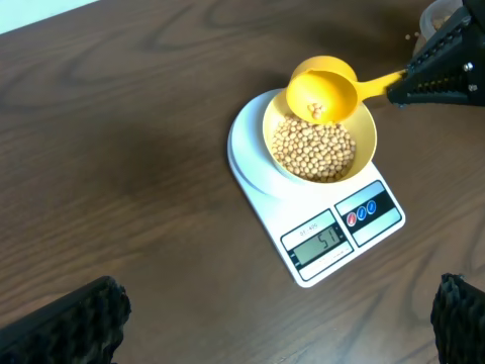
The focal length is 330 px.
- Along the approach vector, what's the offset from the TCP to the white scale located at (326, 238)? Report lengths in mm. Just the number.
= 233
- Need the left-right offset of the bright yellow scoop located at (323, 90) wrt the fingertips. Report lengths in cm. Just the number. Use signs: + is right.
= +3.6
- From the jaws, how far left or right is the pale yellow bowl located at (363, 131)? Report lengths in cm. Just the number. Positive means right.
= +8.8
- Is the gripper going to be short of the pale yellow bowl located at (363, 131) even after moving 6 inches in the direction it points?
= yes
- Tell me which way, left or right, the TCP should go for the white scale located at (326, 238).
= right
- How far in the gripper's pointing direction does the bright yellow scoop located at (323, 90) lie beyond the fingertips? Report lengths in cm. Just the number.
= 23.6
